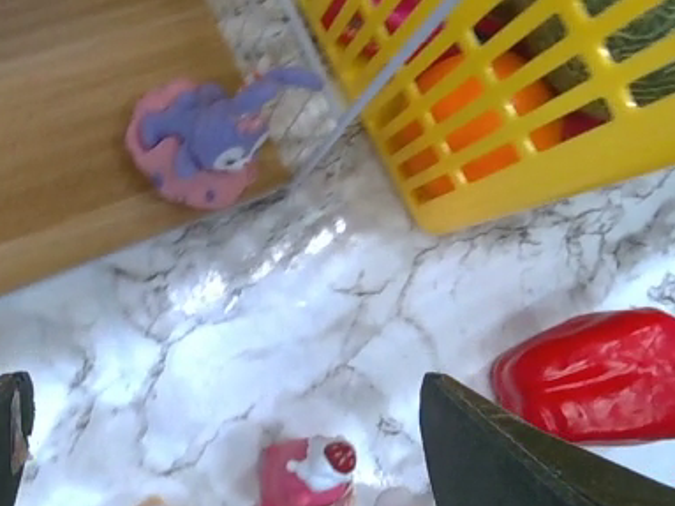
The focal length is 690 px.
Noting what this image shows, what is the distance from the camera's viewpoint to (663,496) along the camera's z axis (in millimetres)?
85

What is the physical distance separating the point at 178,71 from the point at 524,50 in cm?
16.2

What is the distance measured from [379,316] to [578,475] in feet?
0.88

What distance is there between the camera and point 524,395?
0.34 metres

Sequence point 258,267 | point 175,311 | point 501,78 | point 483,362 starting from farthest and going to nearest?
point 483,362 > point 258,267 > point 175,311 > point 501,78

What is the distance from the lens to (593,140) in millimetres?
242

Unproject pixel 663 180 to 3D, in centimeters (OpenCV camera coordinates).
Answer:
(19.9, -4.3, 45.5)

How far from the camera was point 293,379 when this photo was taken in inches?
13.20

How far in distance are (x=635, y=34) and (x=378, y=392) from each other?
0.20 m

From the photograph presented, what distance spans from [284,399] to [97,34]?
0.648 ft

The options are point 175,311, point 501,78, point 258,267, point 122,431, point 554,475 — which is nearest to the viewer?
point 554,475

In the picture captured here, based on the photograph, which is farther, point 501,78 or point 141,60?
point 141,60

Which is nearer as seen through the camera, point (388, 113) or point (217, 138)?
point (217, 138)

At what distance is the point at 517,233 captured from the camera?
405mm

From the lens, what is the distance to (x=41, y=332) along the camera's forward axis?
29.6cm

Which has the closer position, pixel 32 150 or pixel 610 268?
pixel 32 150

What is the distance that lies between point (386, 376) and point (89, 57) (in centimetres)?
21.4

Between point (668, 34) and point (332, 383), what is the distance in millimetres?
207

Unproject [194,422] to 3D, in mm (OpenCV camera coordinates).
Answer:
(-66, 79, 312)

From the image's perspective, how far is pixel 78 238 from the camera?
301mm

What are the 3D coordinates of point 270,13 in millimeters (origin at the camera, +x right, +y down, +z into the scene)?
(-37, -128, 378)

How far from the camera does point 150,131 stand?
0.989 feet

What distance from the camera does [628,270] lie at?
428mm
